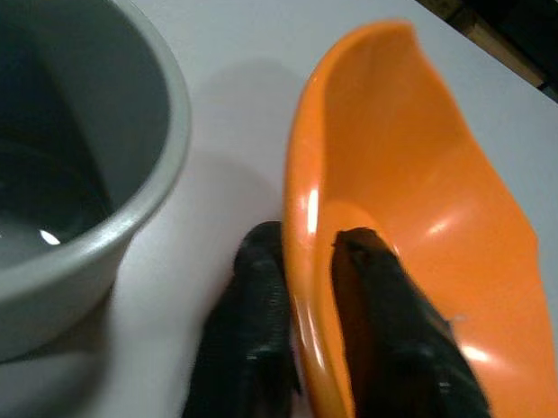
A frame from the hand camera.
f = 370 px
The small grey bowl seen at (75, 174) has a depth from the camera of thirteen centimetres.
The distance from the camera to pixel (445, 107) is eighteen centimetres.
Along the camera's viewing axis, pixel (411, 36) is fourteen centimetres out.
Pixel (523, 244) is at a depth of nineteen centimetres.
As far as I can tell, pixel (279, 262) is seven centimetres from the camera.
